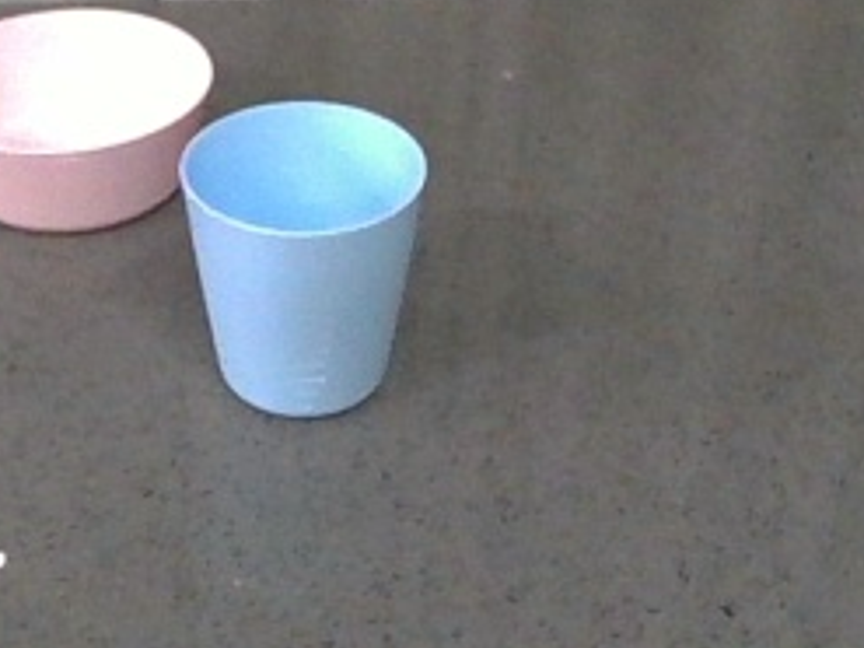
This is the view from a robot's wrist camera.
Give the true size of the cup at (302, 194) along its longest axis. No need to be exact.
10 centimeters
Would you mind estimating how wide the cup at (302, 194) is? No need to be exact.
6 centimeters
